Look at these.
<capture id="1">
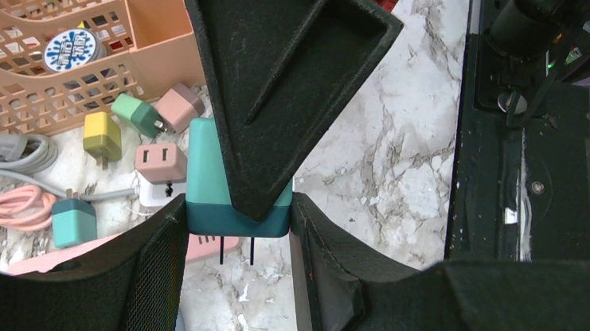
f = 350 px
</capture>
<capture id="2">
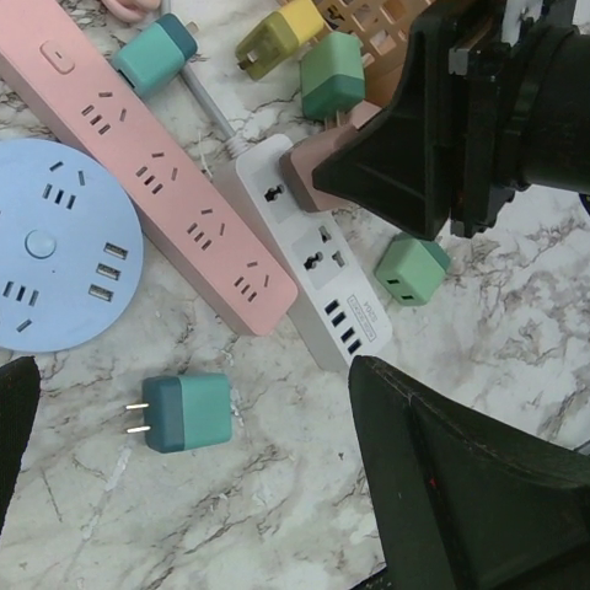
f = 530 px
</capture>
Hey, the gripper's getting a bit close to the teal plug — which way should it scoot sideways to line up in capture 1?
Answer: left
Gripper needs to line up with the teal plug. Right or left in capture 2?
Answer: left
